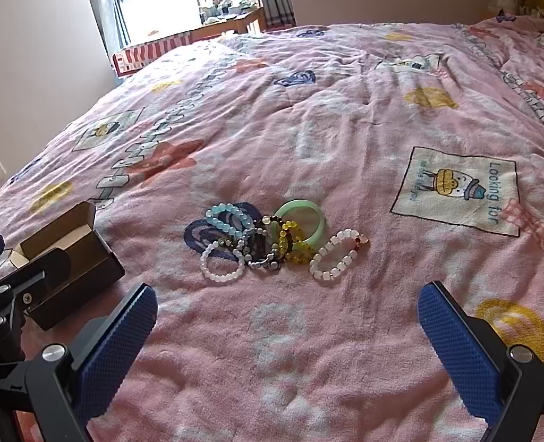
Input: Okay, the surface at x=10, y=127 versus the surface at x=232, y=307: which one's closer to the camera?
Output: surface at x=232, y=307
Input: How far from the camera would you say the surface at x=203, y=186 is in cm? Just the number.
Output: 53.2
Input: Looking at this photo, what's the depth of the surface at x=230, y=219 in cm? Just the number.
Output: 47.7
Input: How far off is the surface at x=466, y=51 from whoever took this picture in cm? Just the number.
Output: 81.8
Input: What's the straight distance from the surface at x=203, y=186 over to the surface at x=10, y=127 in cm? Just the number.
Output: 161.1
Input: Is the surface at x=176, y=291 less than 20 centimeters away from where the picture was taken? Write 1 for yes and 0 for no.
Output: 0
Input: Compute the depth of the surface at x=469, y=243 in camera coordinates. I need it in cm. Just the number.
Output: 34.4
